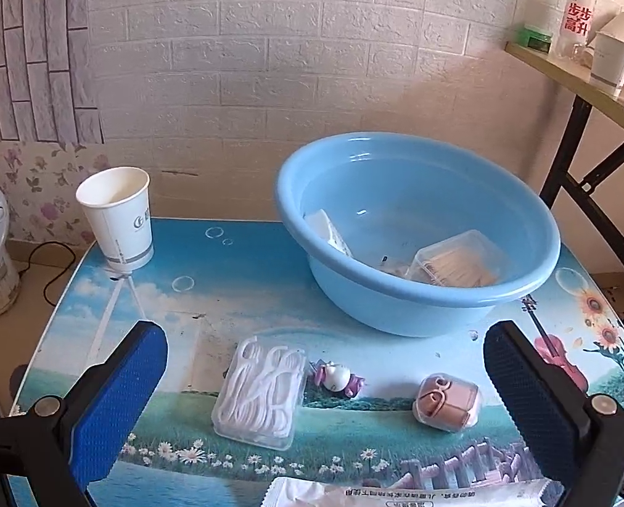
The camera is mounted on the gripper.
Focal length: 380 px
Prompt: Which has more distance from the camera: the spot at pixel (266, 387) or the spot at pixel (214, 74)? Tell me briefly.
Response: The spot at pixel (214, 74) is the farther one.

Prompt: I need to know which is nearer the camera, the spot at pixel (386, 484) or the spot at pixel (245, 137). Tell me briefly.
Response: Pretty sure it's the spot at pixel (386, 484).

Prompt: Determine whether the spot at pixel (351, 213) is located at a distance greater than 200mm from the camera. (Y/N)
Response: Y.

